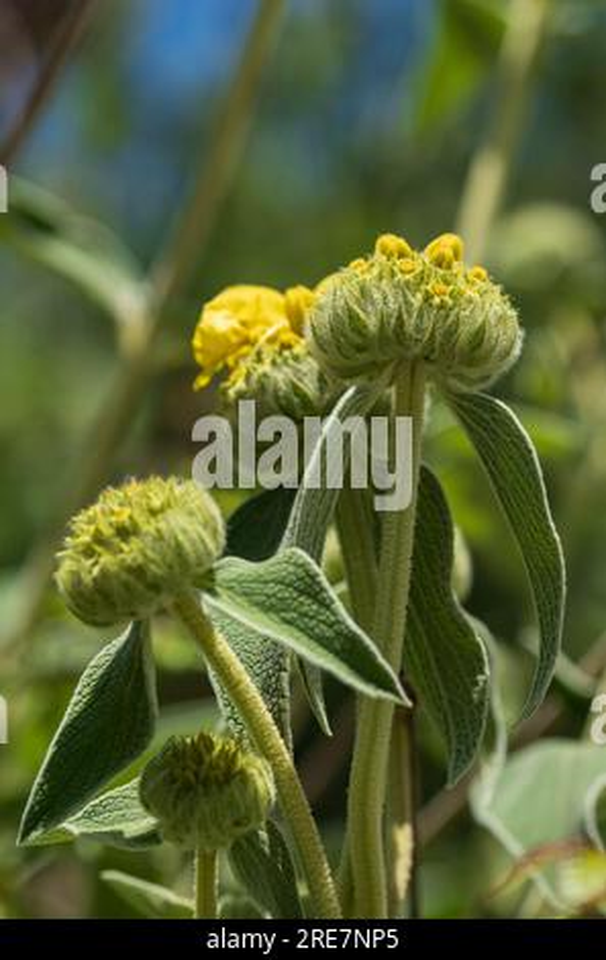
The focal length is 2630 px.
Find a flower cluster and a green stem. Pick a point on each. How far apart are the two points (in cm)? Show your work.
Flower cluster: pixel (362, 327), depth ≈ 49.4 cm
Green stem: pixel (390, 646), depth ≈ 48.1 cm
Difference across the image ≈ 5.9 cm
Depth difference = 49.4 − 48.1 = 1.3 cm
Straight-line distance = √(difference across the image² + depth difference²) = √(5.9² + 1.3²) = 6.0 cm
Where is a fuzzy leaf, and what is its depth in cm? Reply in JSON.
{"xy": [319, 517], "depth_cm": 48.5}
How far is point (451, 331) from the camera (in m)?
0.49
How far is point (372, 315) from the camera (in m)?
0.49
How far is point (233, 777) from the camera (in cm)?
47.7
